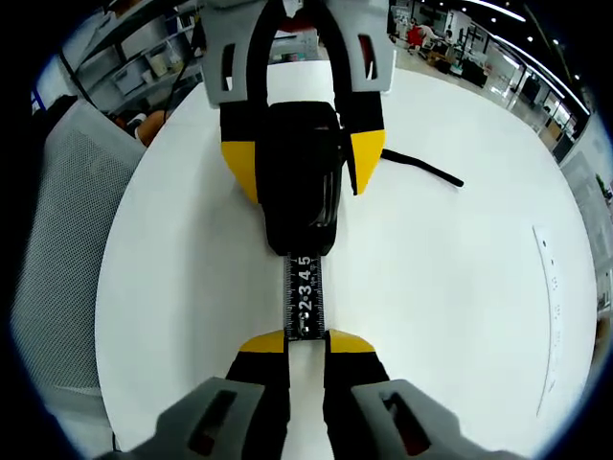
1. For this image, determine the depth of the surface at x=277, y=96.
25.3 cm
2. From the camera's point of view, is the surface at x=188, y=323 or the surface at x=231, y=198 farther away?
the surface at x=231, y=198
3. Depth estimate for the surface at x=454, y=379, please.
9.7 cm
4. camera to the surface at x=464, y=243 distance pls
14.4 cm
